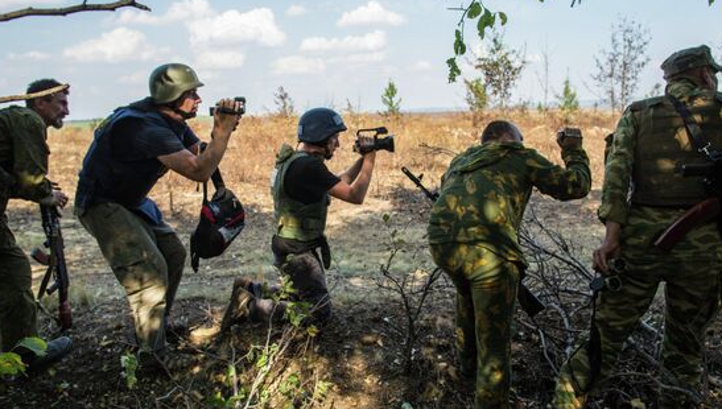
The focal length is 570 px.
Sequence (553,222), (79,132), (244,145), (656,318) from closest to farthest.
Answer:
(656,318) → (553,222) → (244,145) → (79,132)

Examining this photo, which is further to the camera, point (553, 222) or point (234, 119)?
point (553, 222)

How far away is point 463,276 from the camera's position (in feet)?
9.47

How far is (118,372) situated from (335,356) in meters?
1.49

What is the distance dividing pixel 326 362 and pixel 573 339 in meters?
1.66

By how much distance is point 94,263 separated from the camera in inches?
283

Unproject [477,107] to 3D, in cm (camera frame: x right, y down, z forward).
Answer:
(366, -305, 1802)

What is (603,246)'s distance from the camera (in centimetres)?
289

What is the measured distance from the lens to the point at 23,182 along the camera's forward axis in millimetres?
3633

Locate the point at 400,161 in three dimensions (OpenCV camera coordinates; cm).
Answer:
(91, -98, 1315)

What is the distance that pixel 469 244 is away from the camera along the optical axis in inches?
111

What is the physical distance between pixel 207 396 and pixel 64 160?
1385cm

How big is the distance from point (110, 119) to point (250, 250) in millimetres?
4133

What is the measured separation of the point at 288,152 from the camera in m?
3.83

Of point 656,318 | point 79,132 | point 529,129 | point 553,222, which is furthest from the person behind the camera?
point 79,132

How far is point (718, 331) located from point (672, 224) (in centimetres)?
190

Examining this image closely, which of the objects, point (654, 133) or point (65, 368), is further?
point (65, 368)

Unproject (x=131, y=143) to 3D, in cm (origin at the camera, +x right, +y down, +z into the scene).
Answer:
(-139, -37, 353)

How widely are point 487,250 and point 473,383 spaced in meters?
1.17

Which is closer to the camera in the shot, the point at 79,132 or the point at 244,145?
the point at 244,145

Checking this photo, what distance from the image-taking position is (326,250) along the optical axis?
13.2 feet

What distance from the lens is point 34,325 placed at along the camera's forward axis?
3.83 meters

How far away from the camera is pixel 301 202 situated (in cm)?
386
